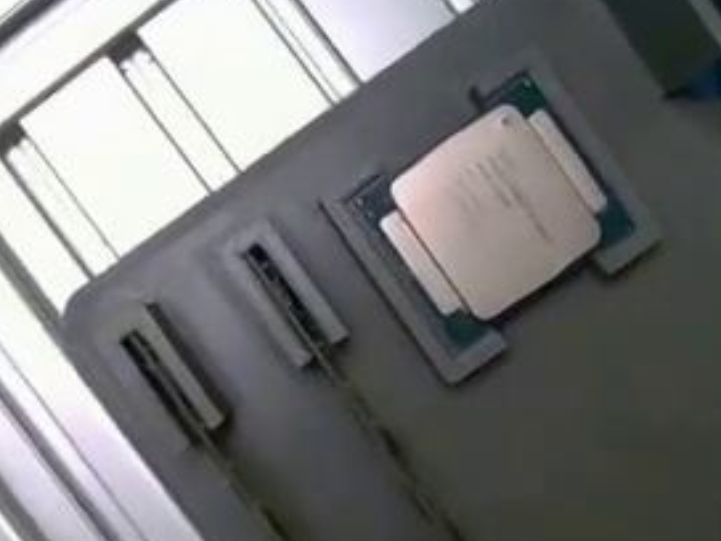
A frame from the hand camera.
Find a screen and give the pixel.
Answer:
I can't spot any screen.
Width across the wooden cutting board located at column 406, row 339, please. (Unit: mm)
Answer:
I don't see the wooden cutting board anywhere in the frame.
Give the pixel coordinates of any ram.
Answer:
column 406, row 489
